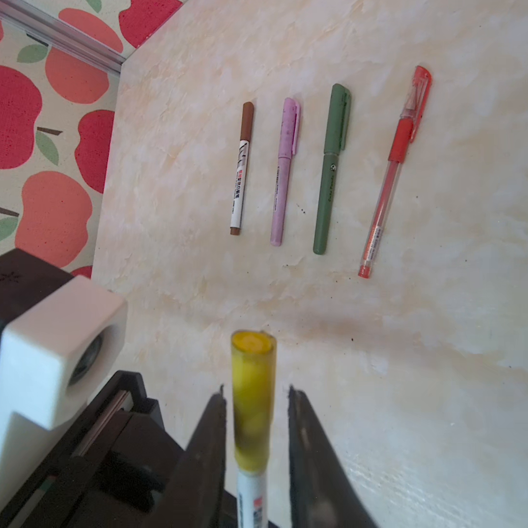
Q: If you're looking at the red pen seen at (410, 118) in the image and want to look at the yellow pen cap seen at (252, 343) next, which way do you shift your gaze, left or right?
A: left
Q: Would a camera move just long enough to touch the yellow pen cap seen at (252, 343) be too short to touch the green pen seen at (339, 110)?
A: yes
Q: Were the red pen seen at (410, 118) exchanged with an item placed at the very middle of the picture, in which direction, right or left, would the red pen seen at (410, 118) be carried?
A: left
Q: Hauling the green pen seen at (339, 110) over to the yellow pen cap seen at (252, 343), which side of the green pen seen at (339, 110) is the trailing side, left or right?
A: right
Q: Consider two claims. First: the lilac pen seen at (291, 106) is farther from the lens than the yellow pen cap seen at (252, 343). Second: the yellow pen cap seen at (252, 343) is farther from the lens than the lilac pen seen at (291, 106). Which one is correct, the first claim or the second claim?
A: the first claim
